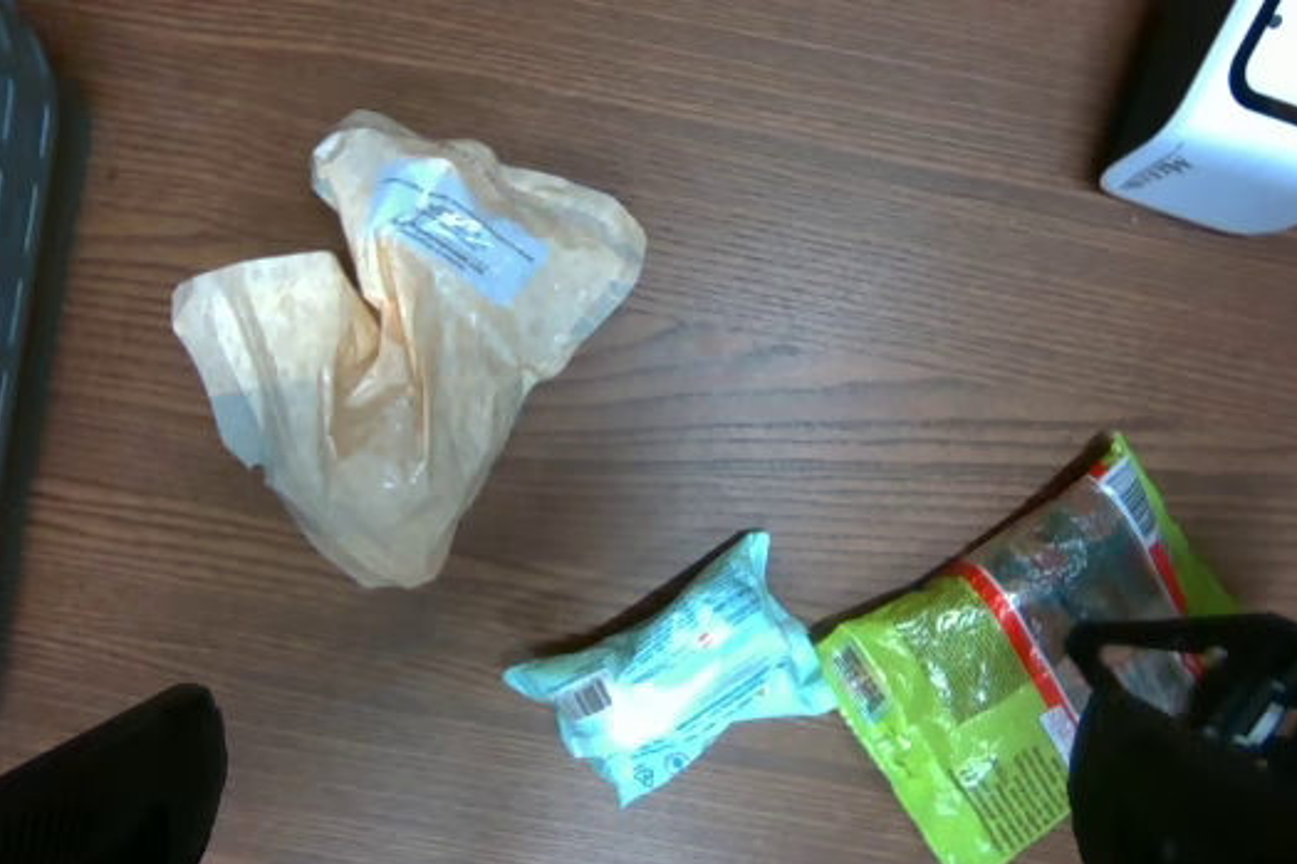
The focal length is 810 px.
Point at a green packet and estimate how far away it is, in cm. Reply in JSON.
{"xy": [956, 682], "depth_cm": 36.2}
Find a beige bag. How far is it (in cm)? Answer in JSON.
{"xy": [367, 387], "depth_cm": 30.4}
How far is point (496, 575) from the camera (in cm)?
37.3
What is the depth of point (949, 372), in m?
0.380
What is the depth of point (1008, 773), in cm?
36.7
